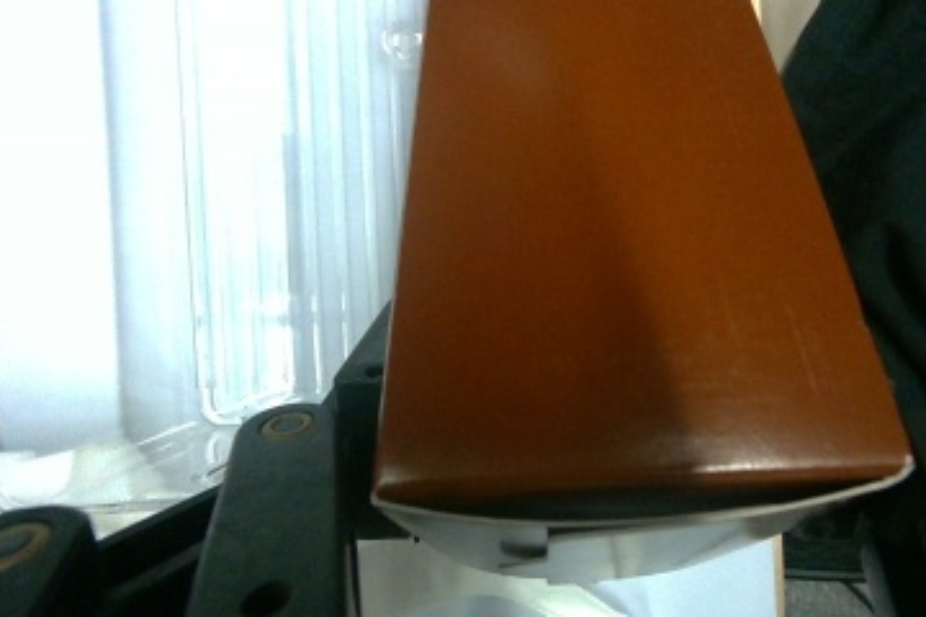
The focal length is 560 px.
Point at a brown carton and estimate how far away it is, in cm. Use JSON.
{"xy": [608, 258], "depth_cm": 7.5}
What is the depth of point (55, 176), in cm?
19.3
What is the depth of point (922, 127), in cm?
26.4
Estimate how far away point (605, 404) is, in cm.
6.7
